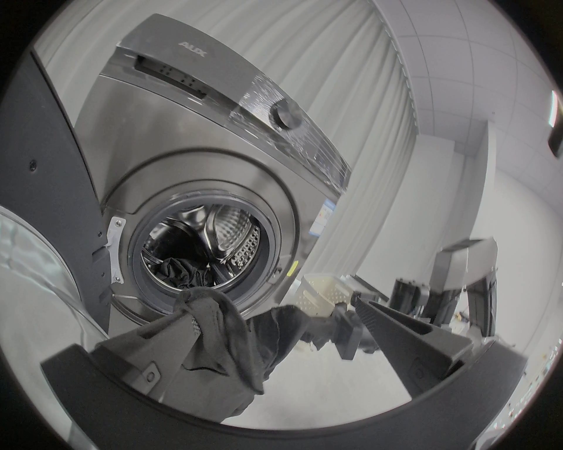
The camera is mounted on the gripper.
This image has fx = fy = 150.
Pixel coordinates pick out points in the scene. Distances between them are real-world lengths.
Q: What's the straight distance from pixel (247, 194) over to pixel (285, 220)? Reply in plain English.
A: Around 123 millimeters, point to point.
Q: What's the straight distance from pixel (363, 227) over to pixel (145, 170)? Reply in plain English.
A: Around 1968 millimeters, point to point.
Q: What's the straight distance from pixel (401, 219) over to pixel (355, 158)? Reply in plain English.
A: Around 1702 millimeters, point to point.
Q: Give the depth of pixel (355, 158) relative to the camera. Reply in plain English.
A: 1068 millimeters or so.
Q: What's the extra depth of pixel (417, 171) beyond pixel (285, 220)? Reply in plain English.
A: Roughly 1565 millimeters.
Q: Where along the depth axis is pixel (247, 194), counting from the camera? Reply in plain English.
A: That's 283 millimeters.
Q: Let me know the depth of pixel (363, 227). Reply in plain English.
A: 1719 millimeters from the camera.
Q: Depth to pixel (145, 170), please. Reply in plain English.
A: It's roughly 164 millimeters from the lens.
